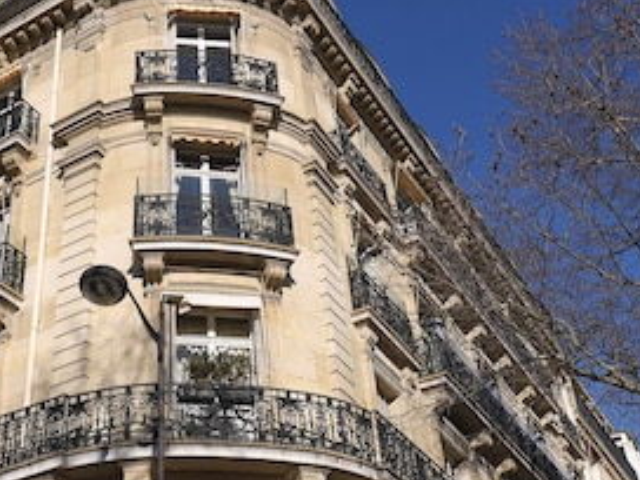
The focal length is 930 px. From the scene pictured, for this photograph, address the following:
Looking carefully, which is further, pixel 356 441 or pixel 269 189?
pixel 269 189

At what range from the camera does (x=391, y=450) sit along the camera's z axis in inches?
547

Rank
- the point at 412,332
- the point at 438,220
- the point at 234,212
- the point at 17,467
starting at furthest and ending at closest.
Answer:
the point at 438,220
the point at 412,332
the point at 234,212
the point at 17,467

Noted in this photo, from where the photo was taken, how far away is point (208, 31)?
18483mm

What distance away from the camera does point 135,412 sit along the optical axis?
12245 millimetres

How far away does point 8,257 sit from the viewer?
49.1 ft

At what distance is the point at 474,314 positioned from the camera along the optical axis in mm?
22177

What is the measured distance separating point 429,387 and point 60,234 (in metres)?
7.17

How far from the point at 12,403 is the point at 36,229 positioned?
3.44 metres

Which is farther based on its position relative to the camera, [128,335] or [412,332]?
[412,332]

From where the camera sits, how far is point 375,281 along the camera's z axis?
17.8 meters

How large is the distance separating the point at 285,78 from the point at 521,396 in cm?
1158

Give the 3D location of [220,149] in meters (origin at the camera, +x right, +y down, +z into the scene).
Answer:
(-1.77, -1.59, 16.50)

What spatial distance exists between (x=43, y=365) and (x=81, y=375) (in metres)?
0.92

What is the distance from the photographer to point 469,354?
22.2 meters

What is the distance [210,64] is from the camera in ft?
57.1

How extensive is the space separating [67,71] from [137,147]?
306 cm

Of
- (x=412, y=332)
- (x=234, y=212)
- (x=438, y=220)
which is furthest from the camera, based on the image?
(x=438, y=220)

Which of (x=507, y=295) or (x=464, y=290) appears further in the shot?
(x=464, y=290)

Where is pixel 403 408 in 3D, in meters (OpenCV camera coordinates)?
(1.46, 2.99, 16.75)

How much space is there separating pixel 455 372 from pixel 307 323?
15.8 feet

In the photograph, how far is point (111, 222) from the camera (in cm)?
1492

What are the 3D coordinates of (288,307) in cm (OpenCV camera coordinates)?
(-50, 104, 1452)
